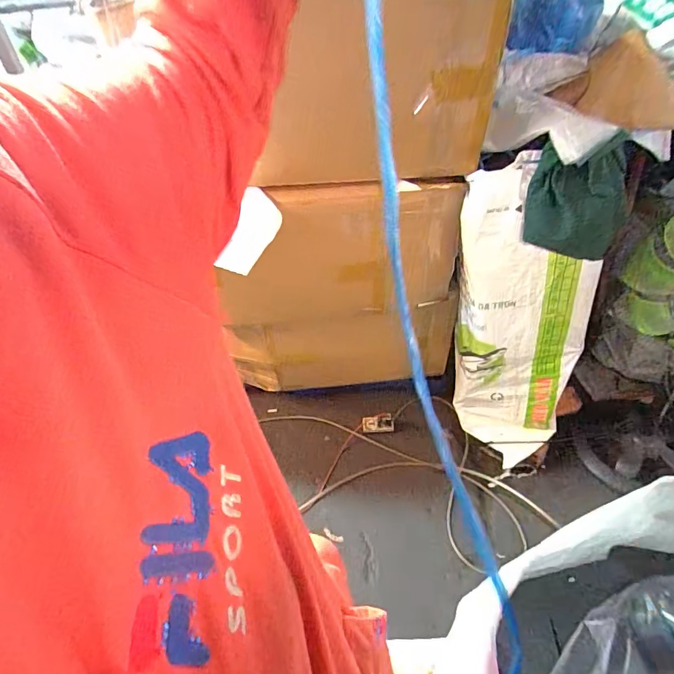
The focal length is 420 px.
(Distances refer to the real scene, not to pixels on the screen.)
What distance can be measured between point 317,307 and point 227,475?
112.8cm

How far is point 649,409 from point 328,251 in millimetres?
1299

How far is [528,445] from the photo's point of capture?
4.648 ft

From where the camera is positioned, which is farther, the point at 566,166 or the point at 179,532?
the point at 566,166

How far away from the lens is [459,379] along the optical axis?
4.393 ft

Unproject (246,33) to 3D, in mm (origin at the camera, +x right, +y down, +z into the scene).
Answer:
(-55, -185, 258)

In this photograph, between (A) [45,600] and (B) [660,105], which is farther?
(B) [660,105]

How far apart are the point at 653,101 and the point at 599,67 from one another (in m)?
0.167

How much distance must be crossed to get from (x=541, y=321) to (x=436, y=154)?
53.0cm

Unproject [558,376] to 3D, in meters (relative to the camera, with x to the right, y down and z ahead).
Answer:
(0.665, 0.120, 1.269)

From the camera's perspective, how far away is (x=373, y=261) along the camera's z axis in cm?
114.7

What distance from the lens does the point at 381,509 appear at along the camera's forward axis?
1307mm

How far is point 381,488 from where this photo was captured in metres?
1.353

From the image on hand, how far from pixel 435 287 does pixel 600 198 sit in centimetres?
49.8

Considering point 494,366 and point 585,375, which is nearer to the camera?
point 494,366

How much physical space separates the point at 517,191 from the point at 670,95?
576 millimetres

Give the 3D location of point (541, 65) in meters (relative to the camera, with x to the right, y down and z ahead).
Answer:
(0.547, -0.727, 1.132)

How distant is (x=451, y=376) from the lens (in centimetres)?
148.7

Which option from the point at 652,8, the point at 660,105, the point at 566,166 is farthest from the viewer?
the point at 652,8

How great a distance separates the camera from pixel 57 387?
0.142m

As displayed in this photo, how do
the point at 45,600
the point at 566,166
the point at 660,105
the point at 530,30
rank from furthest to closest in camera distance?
the point at 530,30, the point at 660,105, the point at 566,166, the point at 45,600

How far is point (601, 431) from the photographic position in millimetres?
1572

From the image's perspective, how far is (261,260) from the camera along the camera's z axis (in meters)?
1.207
